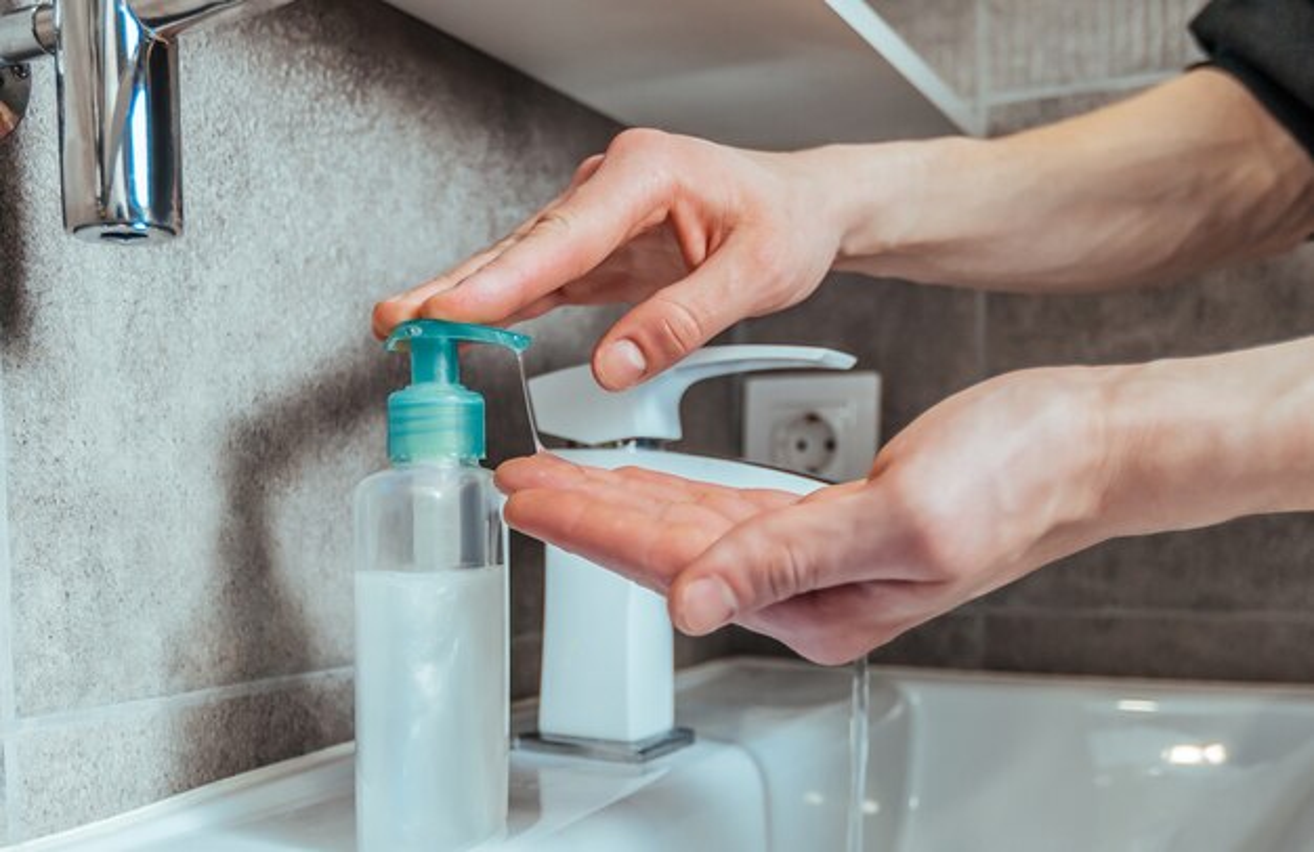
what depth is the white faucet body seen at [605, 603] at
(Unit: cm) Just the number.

73.5

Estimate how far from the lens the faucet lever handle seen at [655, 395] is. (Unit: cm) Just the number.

75.4

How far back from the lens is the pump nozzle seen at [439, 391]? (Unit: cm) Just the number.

58.2

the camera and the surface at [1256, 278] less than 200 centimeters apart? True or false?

True

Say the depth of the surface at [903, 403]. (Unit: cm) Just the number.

98.8

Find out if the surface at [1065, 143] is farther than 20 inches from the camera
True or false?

True

